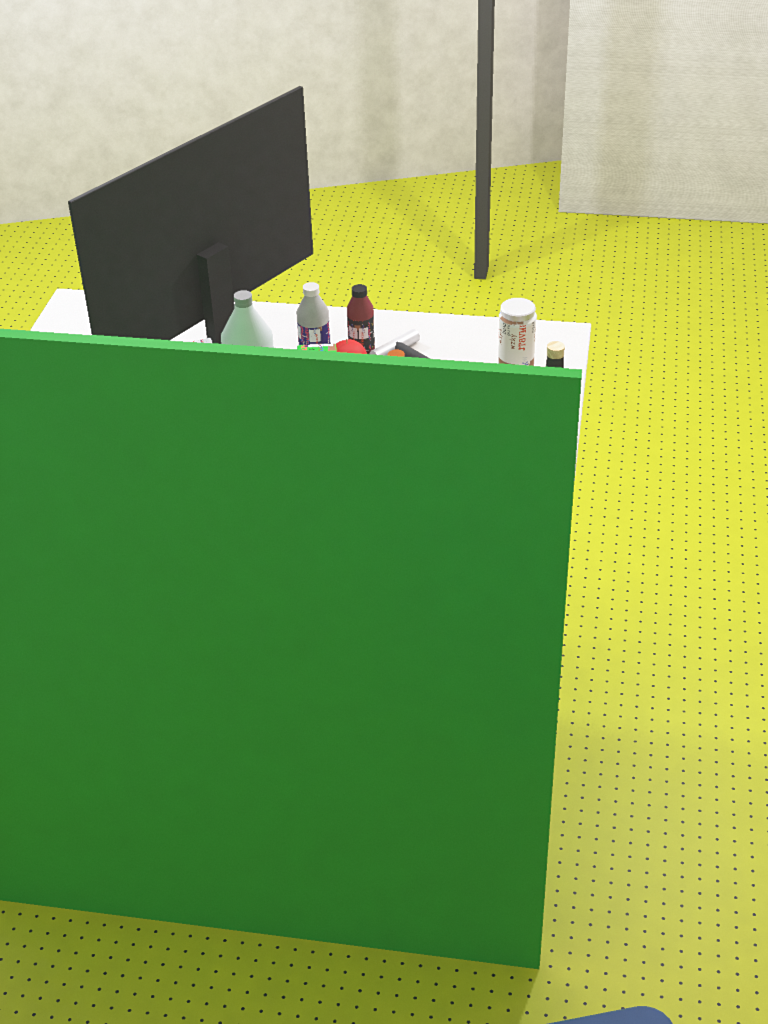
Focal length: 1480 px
distance from the jar at column 517, row 332 to the bottle at column 361, row 318 is roughly 30 centimetres
The straight-line distance between the surface at column 528, row 363 and the surface at column 407, row 203 is 231 centimetres.
The z-distance from the camera to the jar at column 517, row 332 is 272 centimetres.
The range from the camera to the bottle at column 361, row 318 is 280 centimetres.
From the surface at column 271, row 685 to the monitor at column 197, row 226 it is 84 centimetres.
